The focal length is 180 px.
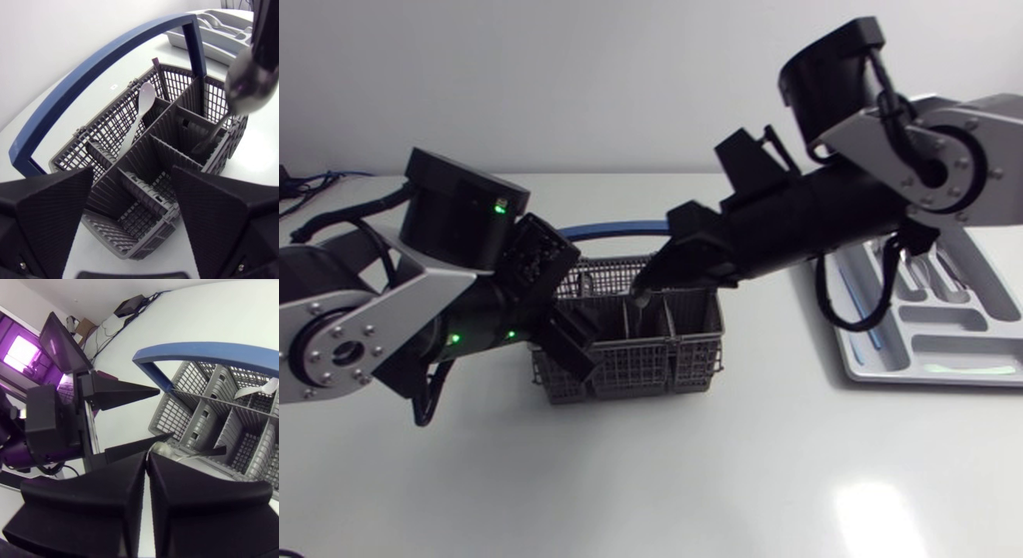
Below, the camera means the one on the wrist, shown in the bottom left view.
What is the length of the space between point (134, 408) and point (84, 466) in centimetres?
35.6

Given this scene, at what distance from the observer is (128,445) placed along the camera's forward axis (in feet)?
0.548

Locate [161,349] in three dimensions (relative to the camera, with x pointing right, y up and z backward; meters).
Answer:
(0.021, 0.066, -0.159)

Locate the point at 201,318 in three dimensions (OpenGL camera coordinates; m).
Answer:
(0.195, 0.322, -0.475)

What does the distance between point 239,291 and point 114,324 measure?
2.669 feet

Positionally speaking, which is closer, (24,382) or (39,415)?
(39,415)

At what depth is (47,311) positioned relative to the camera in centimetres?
195.6

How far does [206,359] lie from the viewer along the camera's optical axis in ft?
0.393

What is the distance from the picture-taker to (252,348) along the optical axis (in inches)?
3.75

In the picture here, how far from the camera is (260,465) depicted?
0.547 feet

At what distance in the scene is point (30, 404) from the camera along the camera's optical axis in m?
0.119

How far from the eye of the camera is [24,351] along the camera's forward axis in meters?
3.273

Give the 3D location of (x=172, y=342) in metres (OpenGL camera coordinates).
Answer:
(0.104, 0.245, -0.522)

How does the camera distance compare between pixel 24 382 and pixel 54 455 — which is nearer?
pixel 54 455

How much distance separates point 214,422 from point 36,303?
2773 mm

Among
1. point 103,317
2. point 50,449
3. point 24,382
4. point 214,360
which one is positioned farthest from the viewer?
point 24,382

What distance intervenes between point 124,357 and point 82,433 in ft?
1.959

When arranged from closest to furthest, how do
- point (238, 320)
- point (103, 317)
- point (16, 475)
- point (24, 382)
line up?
point (16, 475), point (238, 320), point (103, 317), point (24, 382)

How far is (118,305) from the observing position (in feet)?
3.931

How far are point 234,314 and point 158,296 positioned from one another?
0.569m

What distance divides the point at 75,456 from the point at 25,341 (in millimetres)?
4349

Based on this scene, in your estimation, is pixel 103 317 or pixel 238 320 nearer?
pixel 238 320

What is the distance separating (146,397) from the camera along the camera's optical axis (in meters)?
0.212
